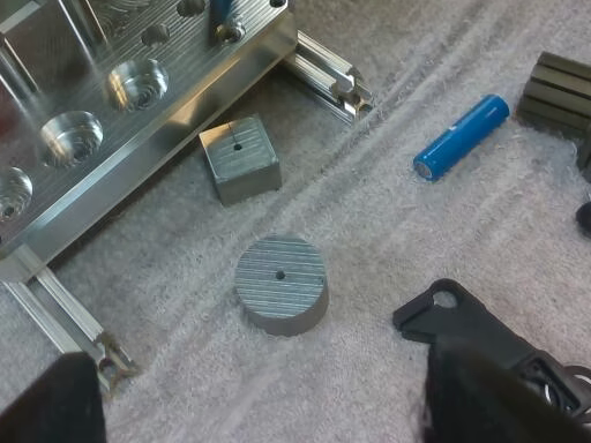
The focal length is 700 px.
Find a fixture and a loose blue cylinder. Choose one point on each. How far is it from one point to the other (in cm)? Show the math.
Fixture: at (61, 85), depth ~ 43.6 cm
Loose blue cylinder: at (461, 136), depth ~ 42.2 cm
Offset in the image plane ~ 24.5 cm
Depth offset = 43.6 - 42.2 = 1.4 cm
Total distance = sqrt(offset in the image plane**2 + depth offset**2) = sqrt(24.5**2 + 1.4**2) = 24.5 cm
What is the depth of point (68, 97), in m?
0.431
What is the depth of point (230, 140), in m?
0.430
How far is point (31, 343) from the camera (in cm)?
41.5
